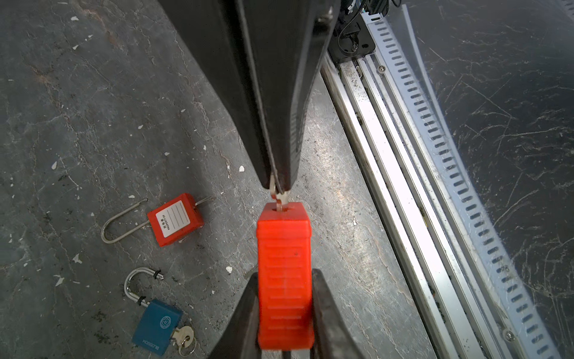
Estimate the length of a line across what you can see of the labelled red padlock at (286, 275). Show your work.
True span ≈ 1.9 cm
Edge pixels: (258, 277), (311, 275)
Span in pixels = sqrt((311 - 258)^2 + (277 - 275)^2) = 53 px
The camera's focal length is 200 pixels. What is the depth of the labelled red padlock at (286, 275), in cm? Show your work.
Distance from the camera = focal length * true span / span in pixels = 200 * 1.9 / 53 = 7.2 cm
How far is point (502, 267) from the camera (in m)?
0.25
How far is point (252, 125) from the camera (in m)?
0.07
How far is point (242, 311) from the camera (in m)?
0.07
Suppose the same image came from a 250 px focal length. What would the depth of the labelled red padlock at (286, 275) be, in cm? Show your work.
Distance from the camera = focal length * true span / span in pixels = 250 * 1.9 / 53 = 9.0 cm
